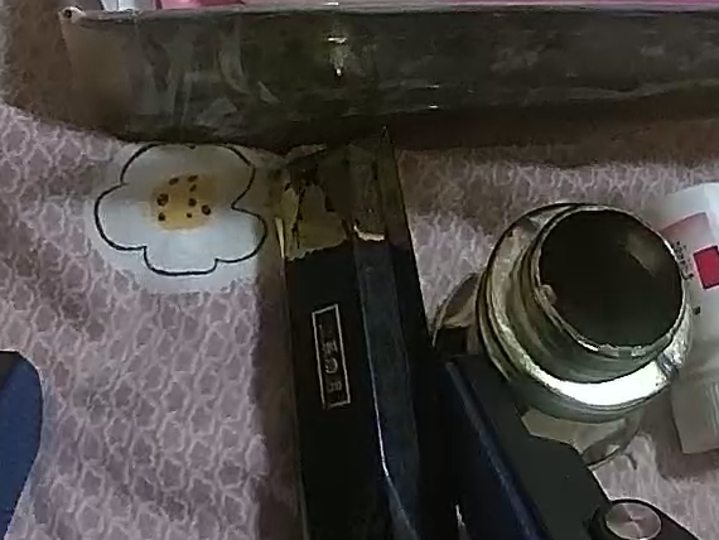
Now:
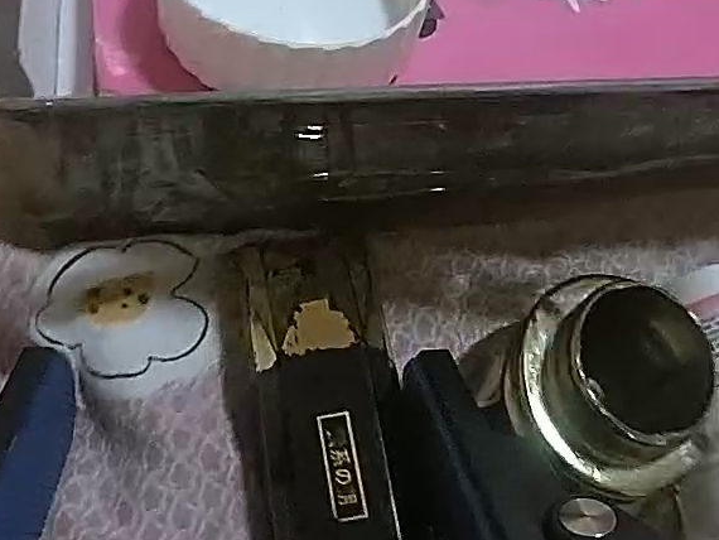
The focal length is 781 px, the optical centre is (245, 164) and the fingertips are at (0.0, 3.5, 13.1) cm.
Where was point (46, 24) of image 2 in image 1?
out of view
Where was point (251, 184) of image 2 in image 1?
[308, 96]
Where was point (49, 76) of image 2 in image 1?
[116, 3]
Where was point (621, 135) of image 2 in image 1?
[636, 58]
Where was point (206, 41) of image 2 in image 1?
out of view
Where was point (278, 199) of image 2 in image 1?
[332, 110]
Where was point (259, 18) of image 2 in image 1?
out of view
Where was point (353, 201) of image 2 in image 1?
[399, 113]
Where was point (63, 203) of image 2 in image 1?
[135, 113]
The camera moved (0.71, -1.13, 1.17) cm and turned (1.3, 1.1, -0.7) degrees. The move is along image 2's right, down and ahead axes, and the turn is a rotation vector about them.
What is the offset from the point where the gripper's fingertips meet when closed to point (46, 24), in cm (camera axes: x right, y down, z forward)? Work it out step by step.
Same point in image 1: out of view, so can't triangulate
Depth by eye ≈ 13.9 cm
Right of the camera ≈ -3.7 cm
Down from the camera ≈ -2.6 cm
Offset = (right, down, depth) − fingertips = (-3.7, -2.6, 13.9) − (0.0, 3.5, 13.1) = (-3.7, -6.1, 0.8) cm
Would the fingertips close on that exact spot? no
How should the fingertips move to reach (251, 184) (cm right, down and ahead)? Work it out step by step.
Same point in image 1: (308, 96)
Lens distortion: small
With the camera's turn undone = (308, 96) rotated by (-1.3, -1.1, 0.7) degrees = (294, 115)
Parallax in y = 115 − 184 = -69 px
Pixels from centre = 115 − 164 = -49 px
Depth = (focal length × move down − pixels from centre × move ahead) / parallax = (781 × (-1.13) − (-49) × 1.17) / (-69) = (-882.53 − (-57.33)) / (-69) = -825.2 / (-69) = 12.0 cm
Right of the camera = (x − centre x) × depth / focal length = (251 − 245) × 12.0 / 781 = 0.1 cm
Down from the camera = (y − centre y) × depth / focal length = (184 − 164) × 12.0 / 781 = 0.3 cm
Offset = (right, down, depth) − fingertips = (0.1, 0.3, 12.0) − (0.0, 3.5, 13.1) = (0.1, -3.2, -1.1) cm
Would the fingertips close on that exact spot? no
